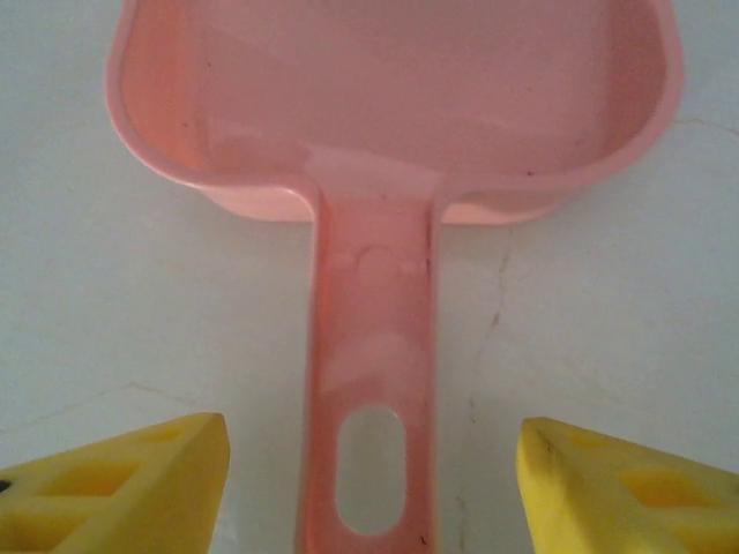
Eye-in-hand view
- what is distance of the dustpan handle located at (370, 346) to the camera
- 0.092 m
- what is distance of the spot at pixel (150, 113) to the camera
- 0.108 m
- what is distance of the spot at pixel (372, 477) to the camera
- 0.117 m
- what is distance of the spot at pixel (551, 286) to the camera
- 0.123 m
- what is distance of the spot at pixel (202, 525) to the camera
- 0.083 m
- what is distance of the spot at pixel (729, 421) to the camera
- 0.114 m
